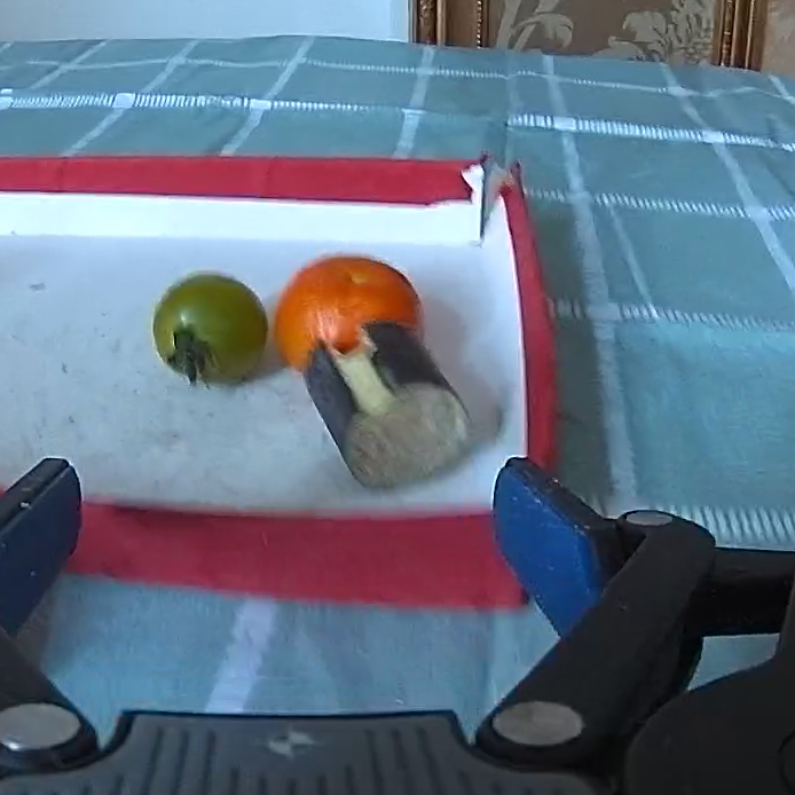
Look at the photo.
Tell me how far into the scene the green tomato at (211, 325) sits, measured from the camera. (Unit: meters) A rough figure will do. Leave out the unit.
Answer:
0.25
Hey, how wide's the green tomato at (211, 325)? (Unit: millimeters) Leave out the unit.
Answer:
35
